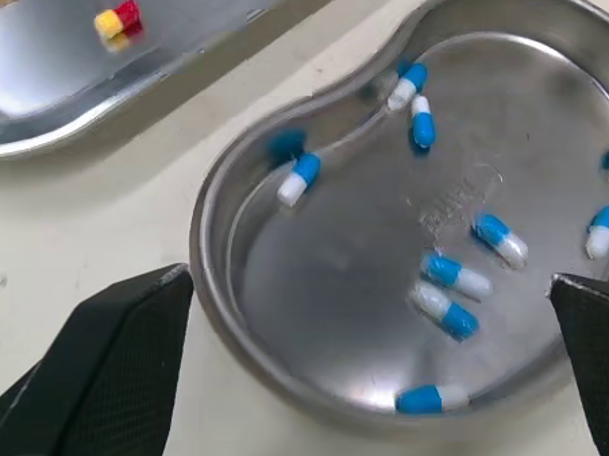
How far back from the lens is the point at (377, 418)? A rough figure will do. Approximately 13 cm.
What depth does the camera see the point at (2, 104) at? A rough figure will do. Approximately 19 cm.
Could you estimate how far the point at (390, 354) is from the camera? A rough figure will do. Approximately 15 cm.
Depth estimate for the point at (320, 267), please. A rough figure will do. Approximately 16 cm.
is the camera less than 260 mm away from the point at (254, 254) Yep.
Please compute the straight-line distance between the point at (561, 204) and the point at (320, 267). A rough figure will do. Approximately 9 cm.
